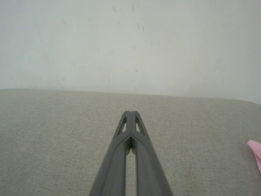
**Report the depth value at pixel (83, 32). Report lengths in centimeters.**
The camera is 50.1 centimeters from pixel (83, 32).

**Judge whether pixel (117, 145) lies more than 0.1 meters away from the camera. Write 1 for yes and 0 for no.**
0

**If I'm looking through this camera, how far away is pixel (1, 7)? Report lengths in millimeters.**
The camera is 504 millimeters from pixel (1, 7).

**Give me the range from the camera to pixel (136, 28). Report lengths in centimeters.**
It's about 46.0 centimeters away.

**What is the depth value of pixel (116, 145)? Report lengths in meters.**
0.073 meters, roughly.

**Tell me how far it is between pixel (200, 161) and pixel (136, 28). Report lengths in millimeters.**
That's roughly 432 millimeters.

